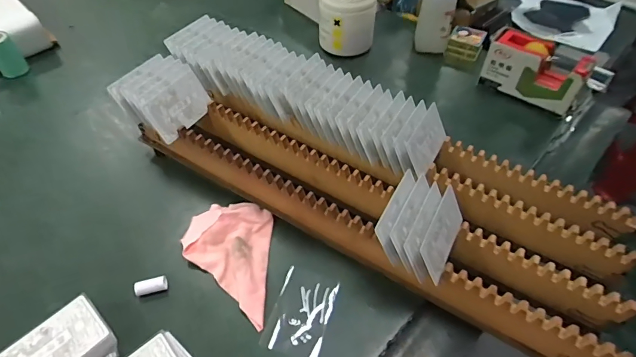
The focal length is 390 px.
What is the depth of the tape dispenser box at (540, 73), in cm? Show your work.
Opposite edges: (486, 54), (583, 87)
Actual size ≈ 15.3 cm
Apparent size = sqrt((583 - 486)^2 + (87 - 54)^2) = 102 px
Distance from the camera = focal length * actual size / apparent size = 390 * 15.3 / 102 = 58.5 cm
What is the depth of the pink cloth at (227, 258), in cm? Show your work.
Opposite edges: (257, 205), (257, 331)
Actual size ≈ 13.7 cm
Apparent size = 331 - 205 = 126 px
Distance from the camera = focal length * actual size / apparent size = 390 * 13.7 / 126 = 42.4 cm
